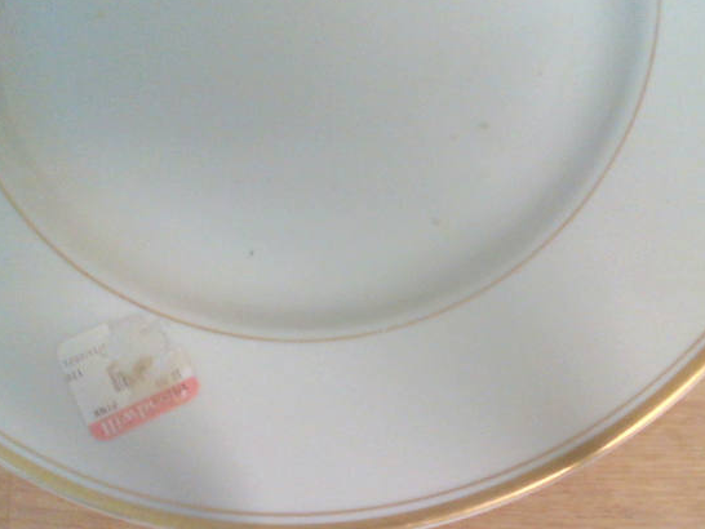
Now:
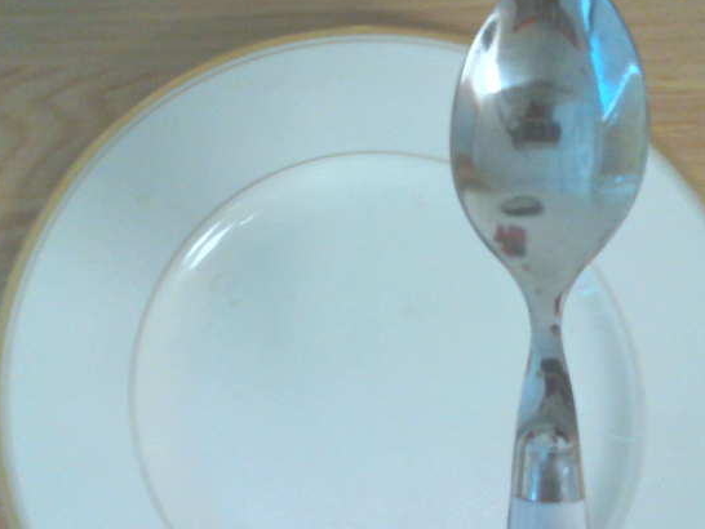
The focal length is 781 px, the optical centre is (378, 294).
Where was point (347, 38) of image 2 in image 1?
out of view
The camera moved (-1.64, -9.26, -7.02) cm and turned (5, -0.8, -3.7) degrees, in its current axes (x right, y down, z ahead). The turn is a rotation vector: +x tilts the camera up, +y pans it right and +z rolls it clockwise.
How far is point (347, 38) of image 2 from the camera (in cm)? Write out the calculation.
Match in image 1: out of view, so can't triangulate
Estimated depth ≈ 25.0 cm
